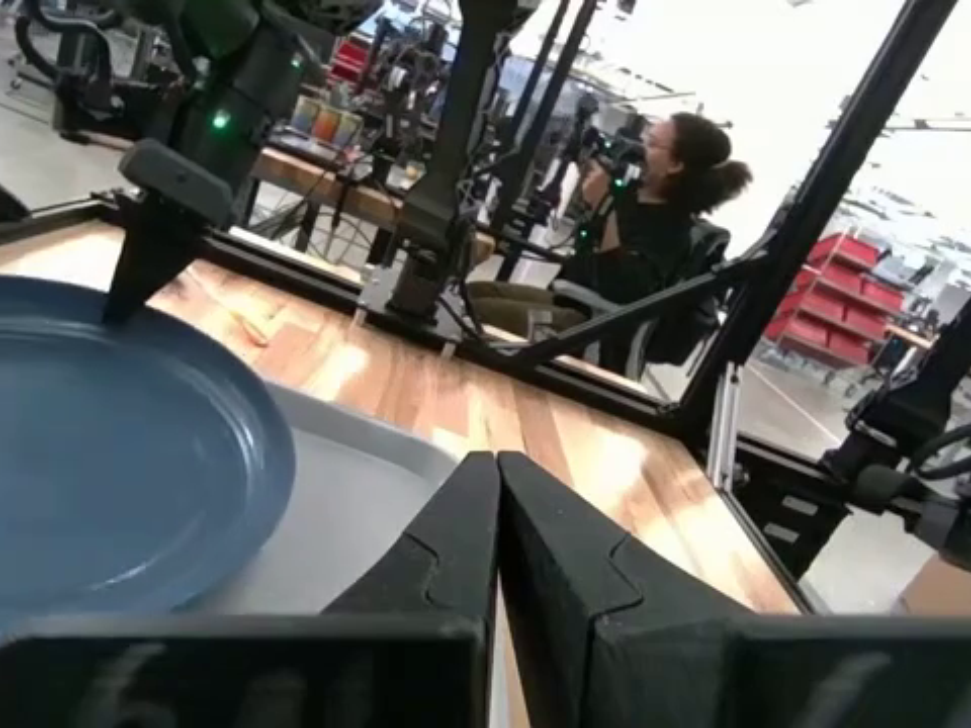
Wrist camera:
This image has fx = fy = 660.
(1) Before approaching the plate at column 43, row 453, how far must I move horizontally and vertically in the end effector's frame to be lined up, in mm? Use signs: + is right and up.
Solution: (-215, -99)
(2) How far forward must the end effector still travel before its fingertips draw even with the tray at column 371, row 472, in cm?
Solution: 31.4
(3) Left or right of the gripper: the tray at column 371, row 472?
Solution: left
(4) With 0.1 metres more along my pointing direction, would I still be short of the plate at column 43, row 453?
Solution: Yes.
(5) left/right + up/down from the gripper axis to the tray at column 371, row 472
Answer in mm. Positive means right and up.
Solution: (-61, -171)
